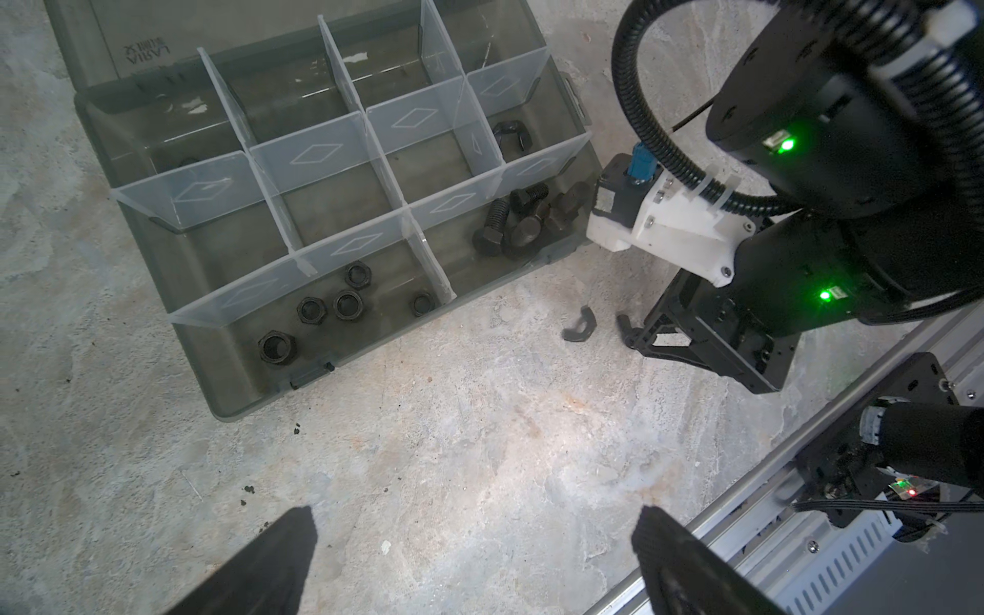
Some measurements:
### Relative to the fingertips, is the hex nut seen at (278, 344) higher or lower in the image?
Higher

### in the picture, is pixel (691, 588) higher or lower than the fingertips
Lower

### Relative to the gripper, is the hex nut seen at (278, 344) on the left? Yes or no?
Yes

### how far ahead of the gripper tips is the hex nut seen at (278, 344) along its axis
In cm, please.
15.1 cm

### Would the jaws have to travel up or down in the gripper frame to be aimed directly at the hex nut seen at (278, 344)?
Down

